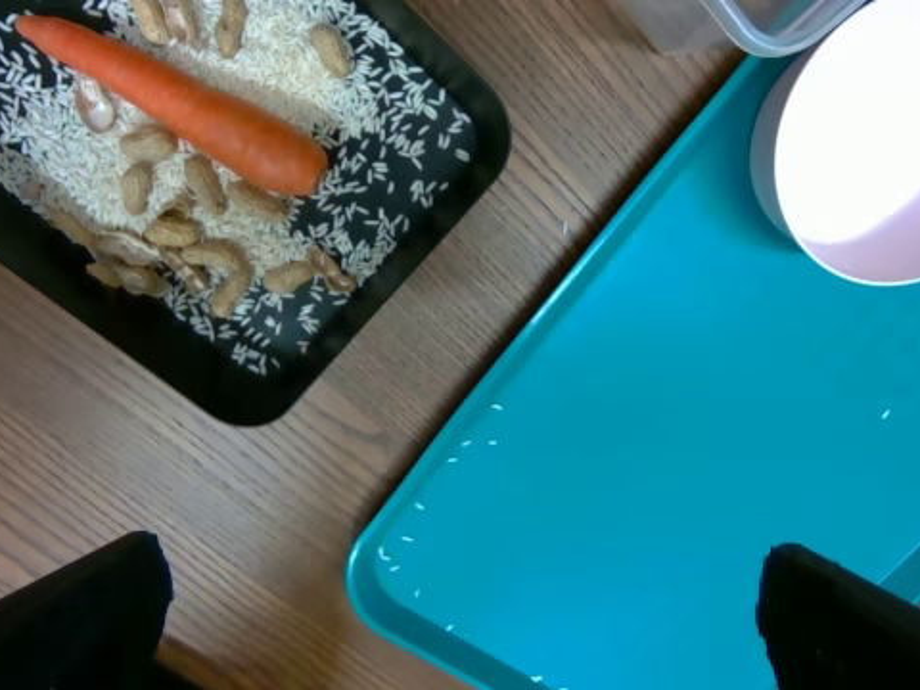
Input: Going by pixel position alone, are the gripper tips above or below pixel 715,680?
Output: The gripper tips appear above pixel 715,680 in the picture.
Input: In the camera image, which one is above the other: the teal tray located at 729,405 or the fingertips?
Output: In the camera image, the teal tray located at 729,405 is above the fingertips.
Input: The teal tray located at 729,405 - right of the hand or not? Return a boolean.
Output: true
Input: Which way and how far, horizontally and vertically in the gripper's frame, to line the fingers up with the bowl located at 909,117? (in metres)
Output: To center the bowl located at 909,117 on the tool axis, the gripper moves 0.21 m to the right and 0.04 m up.
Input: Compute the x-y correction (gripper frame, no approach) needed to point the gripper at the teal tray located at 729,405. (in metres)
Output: Go 0.14 m to the right and 0.11 m down.
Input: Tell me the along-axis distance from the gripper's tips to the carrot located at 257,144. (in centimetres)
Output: Roughly 20 cm.
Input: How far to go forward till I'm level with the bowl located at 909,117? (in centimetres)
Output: Around 23 cm to go.
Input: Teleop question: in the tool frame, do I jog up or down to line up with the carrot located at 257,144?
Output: For pointing at the carrot located at 257,144, the required vertical shift in the tool frame is up.
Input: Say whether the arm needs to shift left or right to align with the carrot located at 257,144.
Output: I'm going with left.
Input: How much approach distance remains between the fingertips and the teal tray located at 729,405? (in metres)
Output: Approximately 0.22 m.
